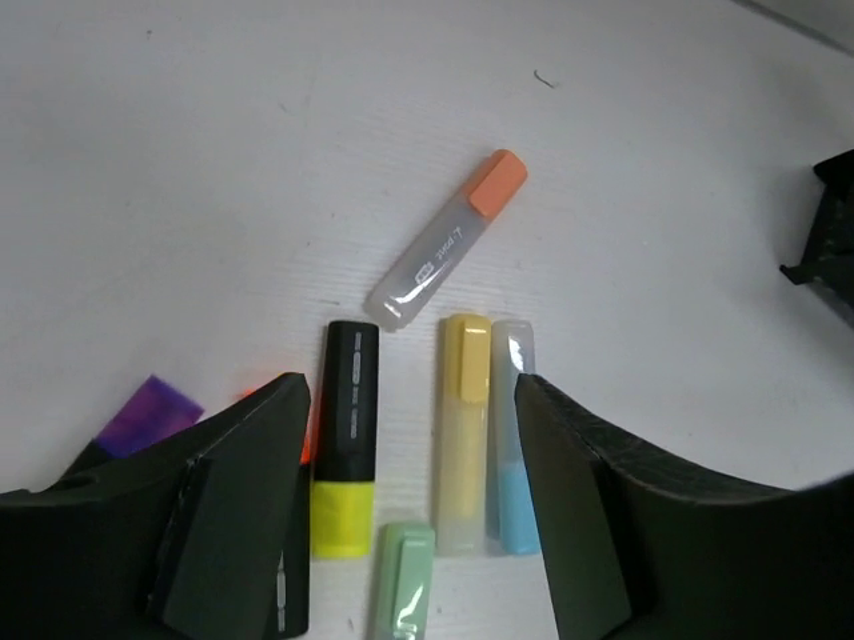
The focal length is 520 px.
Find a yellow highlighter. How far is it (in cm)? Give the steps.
Pixel: (461, 510)
Edge pixels: (459, 554), (468, 314)
Span in the image = sqrt((468 - 459)**2 + (554 - 314)**2) = 240 px
Real span ~ 11.9 cm
Depth = focal length * real span / span in the image = 520 * 11.9 / 240 = 25.8 cm
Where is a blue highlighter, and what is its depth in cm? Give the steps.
Pixel: (511, 334)
Edge pixels: (510, 320), (517, 553)
Span in the image = sqrt((517 - 510)**2 + (553 - 320)**2) = 233 px
Real span ~ 11.6 cm
Depth = focal length * real span / span in the image = 520 * 11.6 / 233 = 25.9 cm
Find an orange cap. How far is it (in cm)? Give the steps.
Pixel: (497, 180)
Edge pixels: (478, 169), (511, 195)
Span in the image = sqrt((511 - 478)**2 + (195 - 169)**2) = 42 px
Real span ~ 2.3 cm
Depth = focal length * real span / span in the image = 520 * 2.3 / 42 = 28.5 cm
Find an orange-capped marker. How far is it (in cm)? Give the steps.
Pixel: (407, 287)
Edge pixels: (378, 322), (516, 156)
Span in the image = sqrt((516 - 378)**2 + (322 - 156)**2) = 216 px
Real span ~ 11.7 cm
Depth = focal length * real span / span in the image = 520 * 11.7 / 216 = 28.2 cm
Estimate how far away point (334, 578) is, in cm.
23.4
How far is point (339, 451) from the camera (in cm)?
22.8
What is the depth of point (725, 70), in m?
0.383
